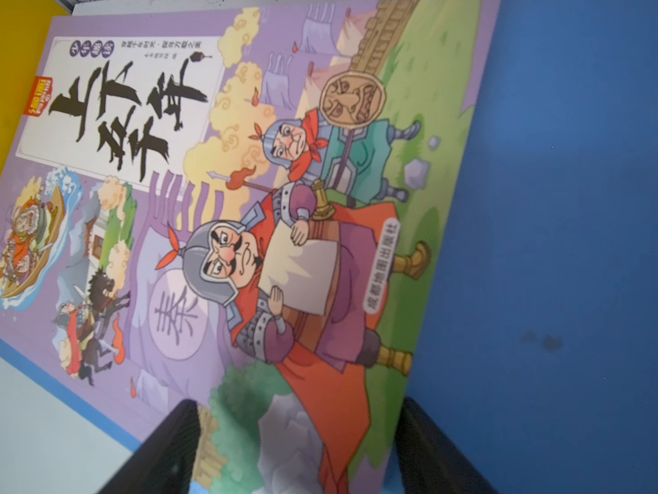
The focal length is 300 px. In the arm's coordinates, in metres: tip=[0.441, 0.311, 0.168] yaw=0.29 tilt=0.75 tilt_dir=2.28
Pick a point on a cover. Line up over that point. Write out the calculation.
Cover: at (214, 230)
Where the gripper would land: (296, 415)
Offset right in the picture ≈ -0.033 m
Offset up in the picture ≈ 0.060 m
Picture right, in the arm's axes = (cos(yaw), sin(yaw)) = (cos(0.29), sin(0.29)) = (0.958, 0.286)
Picture up, in the arm's axes = (-sin(yaw), cos(yaw)) = (-0.286, 0.958)
Move = offset right × picture right + offset up × picture up = -0.033 × (0.958, 0.286) + 0.060 × (-0.286, 0.958) = (-0.049, 0.048) m
New position = tip + move = (0.441, 0.311) + (-0.049, 0.048) = (0.392, 0.359) m
Length of the move = √((-0.049)² + 0.048²) = 0.069 m
Lined up to begin with (within 0.02 m)? 0.069 ≥ 0.02, so no
